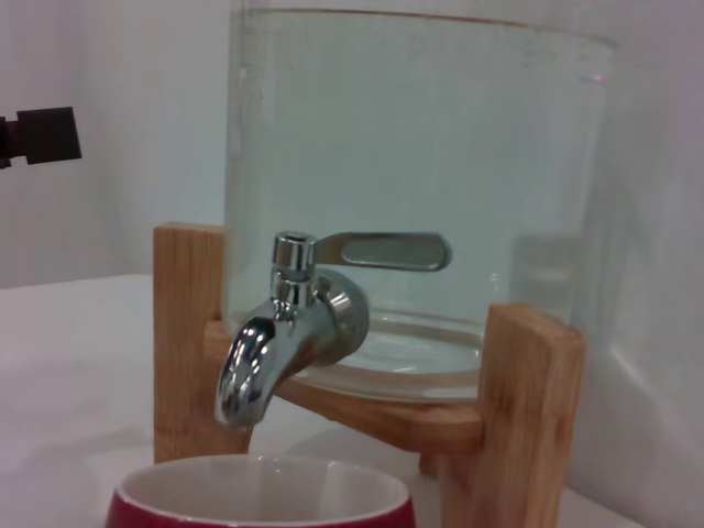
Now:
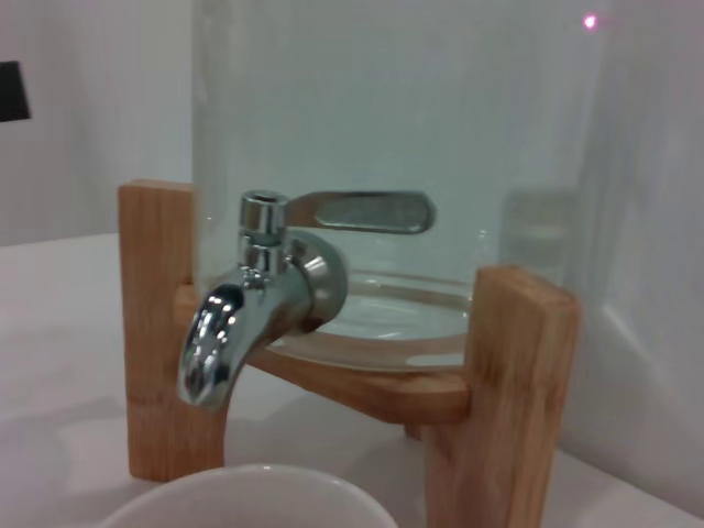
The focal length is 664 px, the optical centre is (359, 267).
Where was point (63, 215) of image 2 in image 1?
[86, 256]
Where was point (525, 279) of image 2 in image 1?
[534, 316]
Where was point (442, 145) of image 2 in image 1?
[457, 192]
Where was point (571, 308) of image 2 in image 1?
[577, 342]
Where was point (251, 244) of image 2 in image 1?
[282, 280]
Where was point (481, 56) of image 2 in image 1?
[492, 113]
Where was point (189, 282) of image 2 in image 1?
[218, 317]
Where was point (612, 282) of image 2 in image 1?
[619, 323]
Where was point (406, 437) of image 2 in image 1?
[422, 476]
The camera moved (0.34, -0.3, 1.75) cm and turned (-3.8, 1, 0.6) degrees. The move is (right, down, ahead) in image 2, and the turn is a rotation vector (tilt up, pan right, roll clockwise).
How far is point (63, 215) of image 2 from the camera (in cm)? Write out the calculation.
Same point in image 1: (86, 256)
Lens distortion: small
Without the rotation = (86, 256) rotated by (3.8, -1, -0.6) degrees = (71, 215)
Parallax in x = 71 - 63 = 8 px, too small to triangulate
Estimated depth: about 83.4 cm
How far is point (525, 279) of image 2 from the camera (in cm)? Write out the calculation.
Same point in image 1: (534, 316)
Lens distortion: small
Without the rotation = (534, 316) rotated by (3.8, -1, -0.6) degrees = (521, 270)
Parallax in y = 270 - 279 = -9 px, too small to triangulate
Estimated depth: about 20.3 cm
